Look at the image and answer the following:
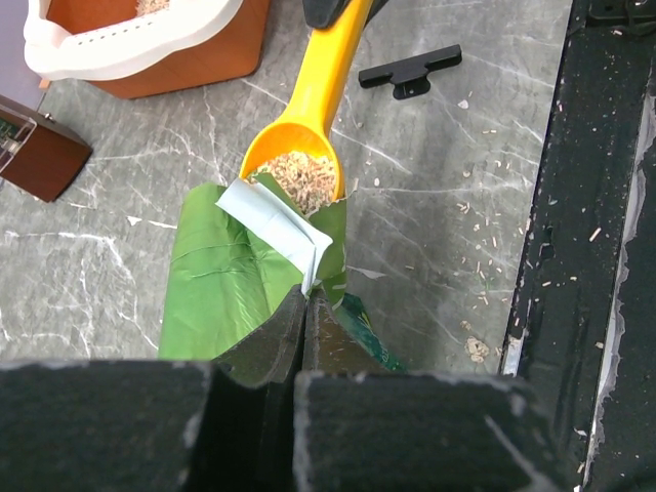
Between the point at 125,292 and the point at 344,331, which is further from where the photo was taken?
the point at 125,292

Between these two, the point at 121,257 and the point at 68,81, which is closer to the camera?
the point at 121,257

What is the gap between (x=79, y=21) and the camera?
49.2 centimetres

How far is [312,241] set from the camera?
15.4cm

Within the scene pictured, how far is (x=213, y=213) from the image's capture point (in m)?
0.179

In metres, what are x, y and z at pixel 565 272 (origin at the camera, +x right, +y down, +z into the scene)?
(0.179, 0.018, 0.299)

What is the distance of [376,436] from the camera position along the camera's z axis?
0.031 metres

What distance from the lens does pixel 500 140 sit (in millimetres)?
347

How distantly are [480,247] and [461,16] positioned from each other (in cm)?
24.0

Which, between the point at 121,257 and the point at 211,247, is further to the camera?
the point at 121,257

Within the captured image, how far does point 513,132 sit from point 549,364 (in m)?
0.193

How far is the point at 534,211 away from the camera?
1.051 feet

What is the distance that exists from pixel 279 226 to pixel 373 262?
0.680 ft

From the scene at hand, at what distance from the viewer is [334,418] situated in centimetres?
3.2

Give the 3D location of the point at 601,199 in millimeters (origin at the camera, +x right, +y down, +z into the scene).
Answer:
(210, -38, 304)

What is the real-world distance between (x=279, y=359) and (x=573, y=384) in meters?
0.277

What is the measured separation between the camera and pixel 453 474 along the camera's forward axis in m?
0.029
